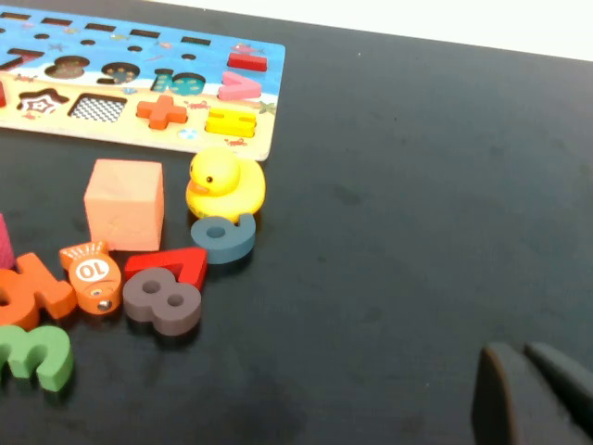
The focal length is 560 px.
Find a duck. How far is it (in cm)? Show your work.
Location: (224, 182)
Edge pixels: (190, 179), (265, 190)
Size in the image = √((265 - 190)² + (190 - 179)²) = 76 px
Physical size ≈ 3.7 cm
Depth = focal length × physical size / size in the image = 560 × 3.7 / 76 = 27.3 cm
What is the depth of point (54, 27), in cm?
39.6
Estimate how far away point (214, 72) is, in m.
0.379
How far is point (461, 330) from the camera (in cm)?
24.2
